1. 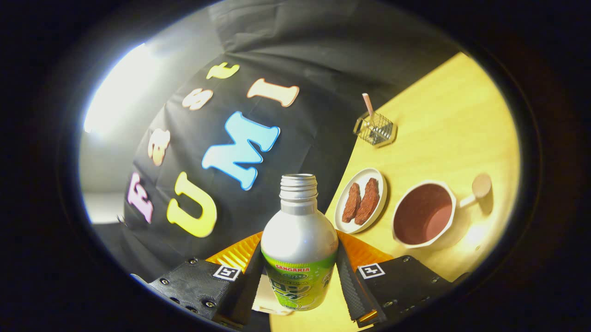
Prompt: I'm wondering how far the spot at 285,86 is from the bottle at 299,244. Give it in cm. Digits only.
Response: 86.1

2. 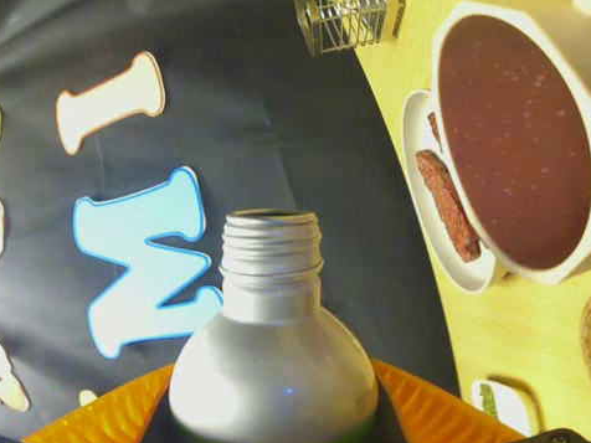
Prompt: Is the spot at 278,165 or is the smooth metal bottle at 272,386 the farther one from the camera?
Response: spot at 278,165

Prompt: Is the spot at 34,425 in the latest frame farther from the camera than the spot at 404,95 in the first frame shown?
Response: Yes.

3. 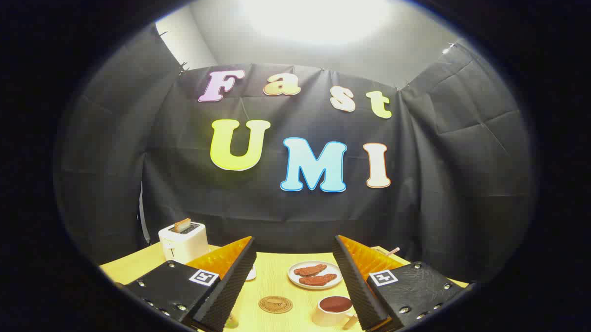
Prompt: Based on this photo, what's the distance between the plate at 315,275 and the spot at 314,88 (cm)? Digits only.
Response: 109.9

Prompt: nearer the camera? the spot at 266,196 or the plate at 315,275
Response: plate at 315,275

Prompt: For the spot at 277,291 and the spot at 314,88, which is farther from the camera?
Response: spot at 314,88

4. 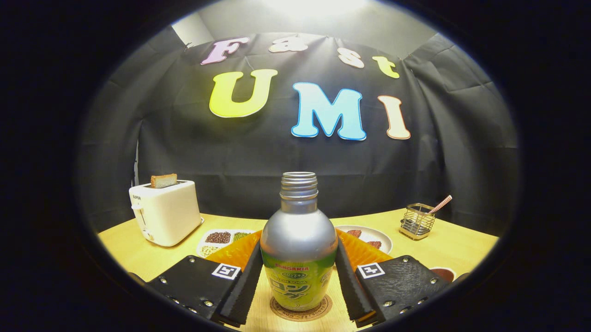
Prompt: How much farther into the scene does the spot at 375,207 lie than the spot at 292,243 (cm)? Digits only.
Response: 53.4

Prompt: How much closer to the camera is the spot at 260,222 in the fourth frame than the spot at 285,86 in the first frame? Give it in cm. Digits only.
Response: 23.6

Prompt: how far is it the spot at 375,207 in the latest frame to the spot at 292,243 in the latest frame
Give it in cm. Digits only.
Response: 65.5

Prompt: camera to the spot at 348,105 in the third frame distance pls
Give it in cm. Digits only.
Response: 90.4

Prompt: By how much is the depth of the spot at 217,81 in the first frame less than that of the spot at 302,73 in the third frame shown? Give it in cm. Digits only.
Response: 22.0

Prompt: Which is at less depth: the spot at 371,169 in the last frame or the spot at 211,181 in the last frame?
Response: spot at 211,181 in the last frame

